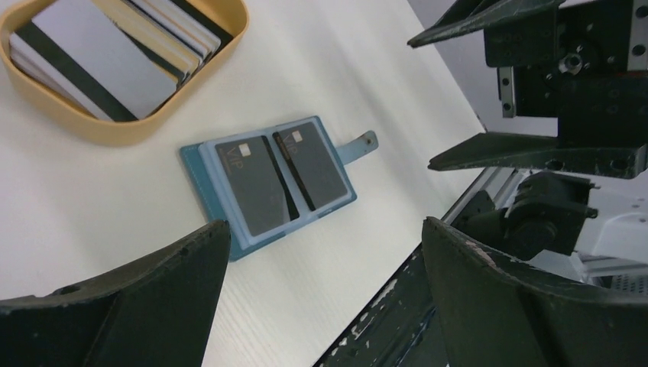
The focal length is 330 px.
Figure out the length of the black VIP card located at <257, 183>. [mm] 85 mm.
